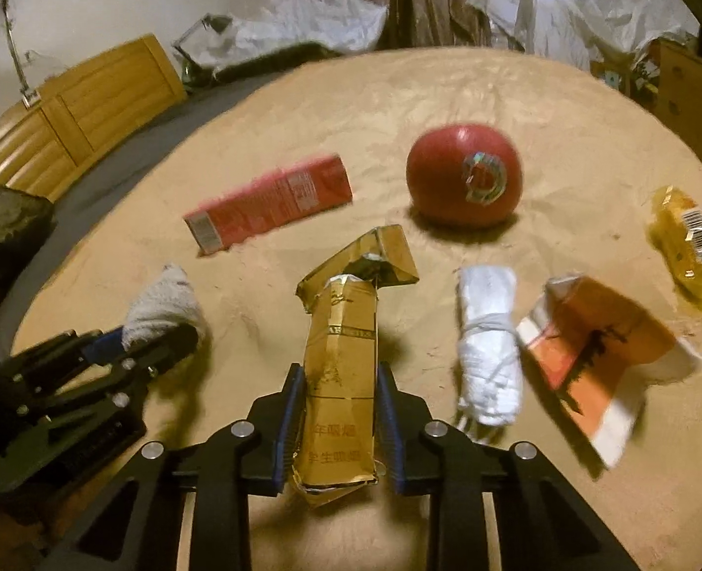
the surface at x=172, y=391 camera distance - 0.153 m
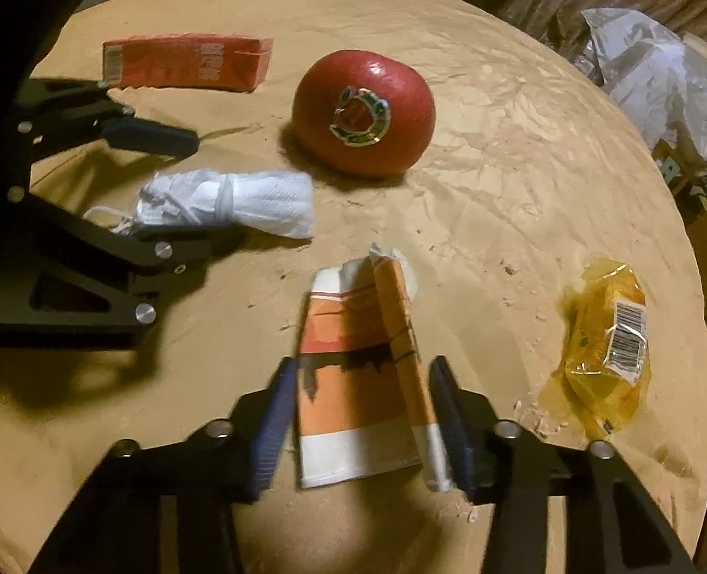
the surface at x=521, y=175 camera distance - 0.244 m
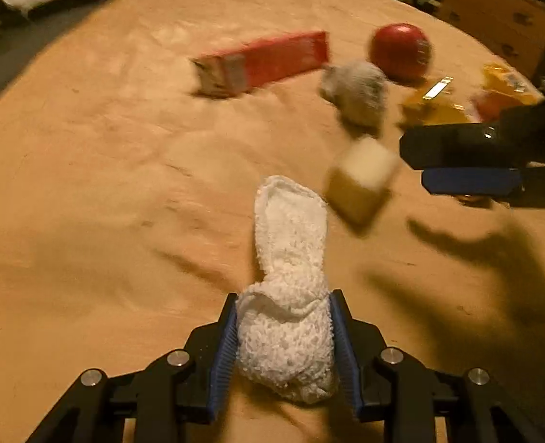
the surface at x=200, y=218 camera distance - 0.157 m
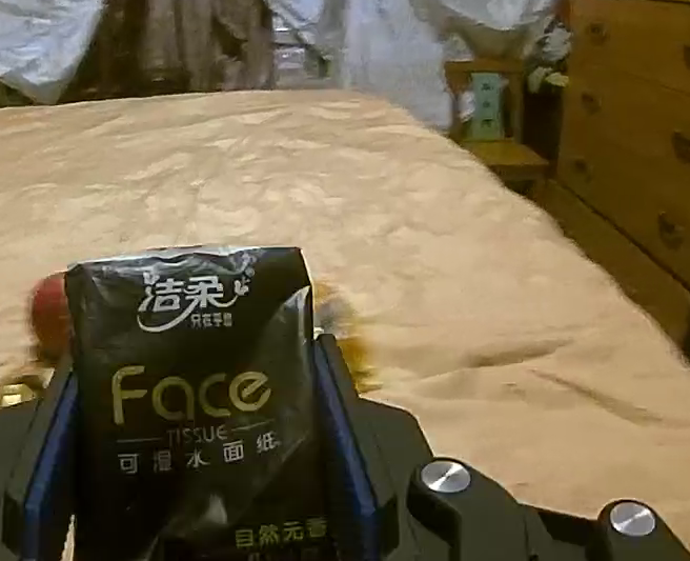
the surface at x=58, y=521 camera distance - 0.080 m
